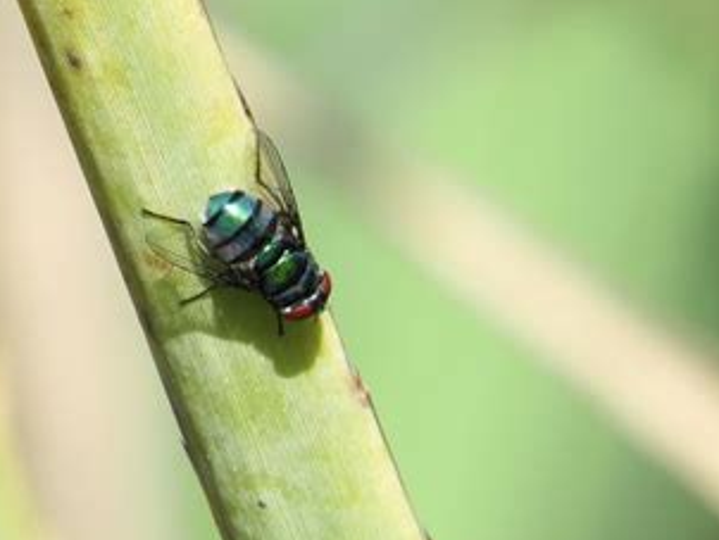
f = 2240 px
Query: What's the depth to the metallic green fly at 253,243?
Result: approximately 137 mm
